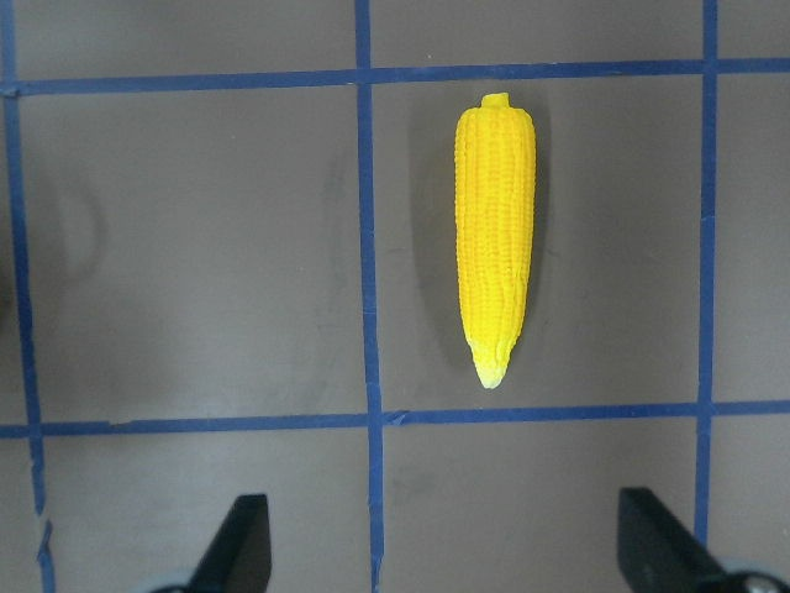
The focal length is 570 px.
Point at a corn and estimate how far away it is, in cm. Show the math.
Pixel: (495, 135)
Edge pixels: (494, 94), (494, 387)
Size in pixels = 387 - 94 = 293 px
True size ≈ 19.0 cm
Distance = focal length · true size / size in pixels = 570 · 19.0 / 293 = 37.0 cm
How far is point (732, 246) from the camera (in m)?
0.403
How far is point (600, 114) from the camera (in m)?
0.393
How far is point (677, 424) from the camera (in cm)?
41.6
